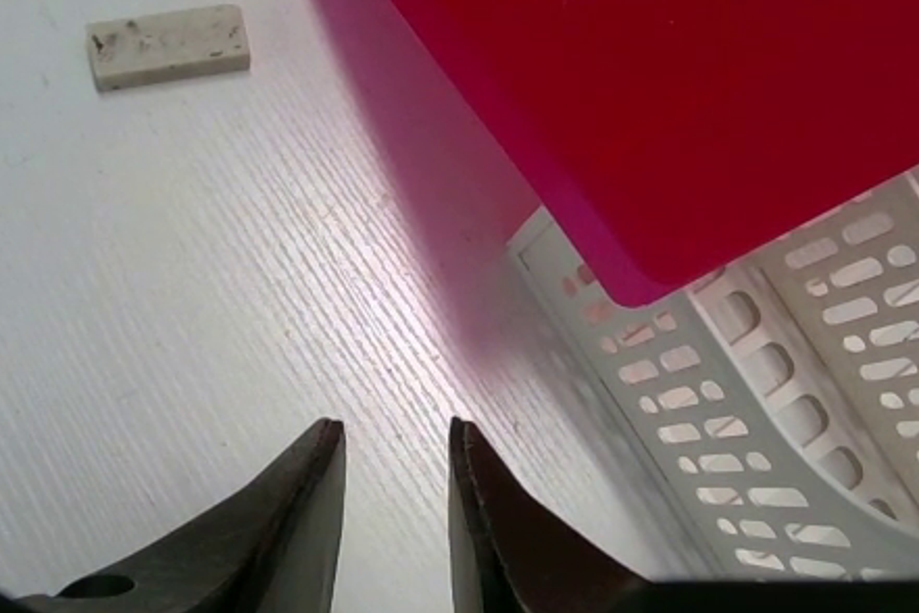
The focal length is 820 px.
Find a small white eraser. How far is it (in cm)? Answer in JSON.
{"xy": [176, 44], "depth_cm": 28.6}
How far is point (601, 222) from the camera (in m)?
0.206
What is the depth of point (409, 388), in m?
0.290
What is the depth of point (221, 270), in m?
0.286
